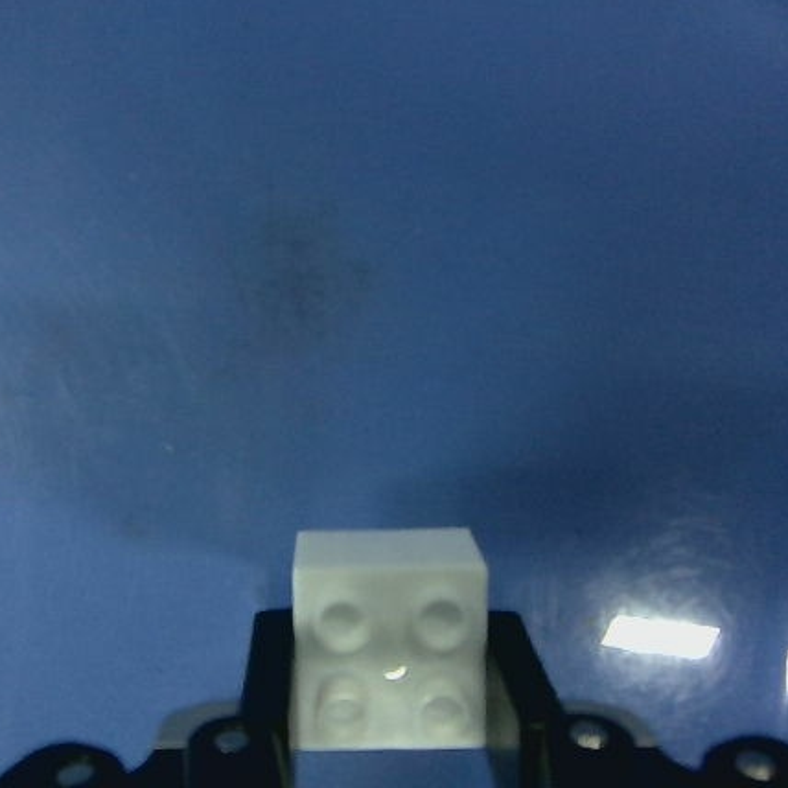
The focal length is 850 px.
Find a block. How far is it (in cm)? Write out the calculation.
Pixel: (387, 602)
Endpoints: (389, 531), (389, 748)
Apparent size = 748 − 531 = 217 px
Actual size ≈ 3.6 cm
Distance = focal length × actual size / apparent size = 850 × 3.6 / 217 = 14.1 cm
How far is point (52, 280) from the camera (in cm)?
17.4
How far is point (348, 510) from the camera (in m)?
0.174
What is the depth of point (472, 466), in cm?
17.1
